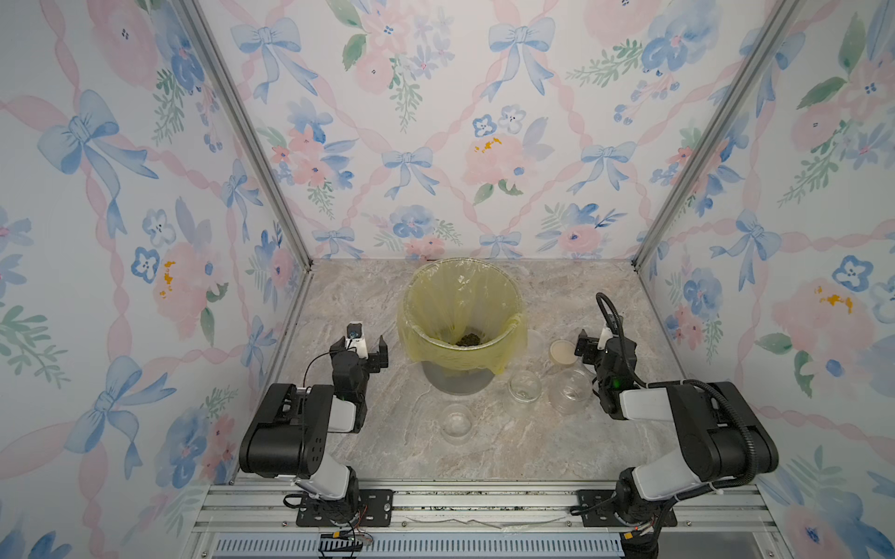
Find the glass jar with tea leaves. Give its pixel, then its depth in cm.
(525, 386), 93.3 cm
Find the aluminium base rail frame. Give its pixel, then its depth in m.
(385, 522), 0.740 m
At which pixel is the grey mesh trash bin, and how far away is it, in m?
(458, 381), 0.951 m
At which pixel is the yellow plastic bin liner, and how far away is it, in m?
(475, 305), 0.896 m
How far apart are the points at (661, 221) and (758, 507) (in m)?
0.784
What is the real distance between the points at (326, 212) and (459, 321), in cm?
57.9
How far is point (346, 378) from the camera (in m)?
0.699
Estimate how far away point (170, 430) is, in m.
0.662
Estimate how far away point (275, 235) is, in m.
1.083
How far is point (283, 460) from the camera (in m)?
0.451
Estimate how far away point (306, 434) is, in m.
0.465
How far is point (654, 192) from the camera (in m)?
1.056
